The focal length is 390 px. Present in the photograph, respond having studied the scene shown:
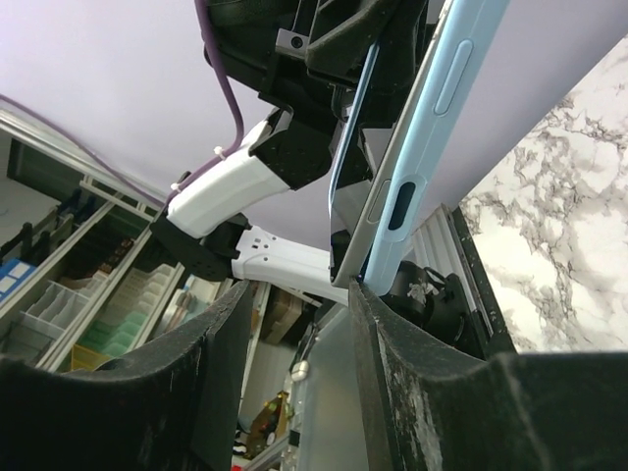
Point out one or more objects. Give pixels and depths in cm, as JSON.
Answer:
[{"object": "light-blue case", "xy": [444, 109], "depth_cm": 10.9}]

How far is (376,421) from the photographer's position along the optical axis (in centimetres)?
9.1

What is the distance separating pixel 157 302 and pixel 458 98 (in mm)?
2502

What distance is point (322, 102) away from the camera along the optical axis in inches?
11.87

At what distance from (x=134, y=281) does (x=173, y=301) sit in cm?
34.1

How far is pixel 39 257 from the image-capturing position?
223.4 cm

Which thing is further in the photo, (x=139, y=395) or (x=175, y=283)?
(x=175, y=283)

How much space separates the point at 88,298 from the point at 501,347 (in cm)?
224.6

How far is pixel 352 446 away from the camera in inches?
25.35

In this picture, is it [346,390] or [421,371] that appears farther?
[346,390]

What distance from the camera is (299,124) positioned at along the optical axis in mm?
302

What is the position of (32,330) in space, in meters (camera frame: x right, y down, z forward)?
(-1.415, 0.461, 1.898)

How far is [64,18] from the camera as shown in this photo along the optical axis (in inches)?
23.79

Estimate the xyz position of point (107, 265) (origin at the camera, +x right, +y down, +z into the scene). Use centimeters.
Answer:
(-127.9, 17.0, 234.0)

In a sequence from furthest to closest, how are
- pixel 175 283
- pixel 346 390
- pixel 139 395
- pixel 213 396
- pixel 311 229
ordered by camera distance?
1. pixel 175 283
2. pixel 311 229
3. pixel 346 390
4. pixel 213 396
5. pixel 139 395

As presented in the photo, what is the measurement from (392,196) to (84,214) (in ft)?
9.78

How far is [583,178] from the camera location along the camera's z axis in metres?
0.48

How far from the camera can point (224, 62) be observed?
0.924ft
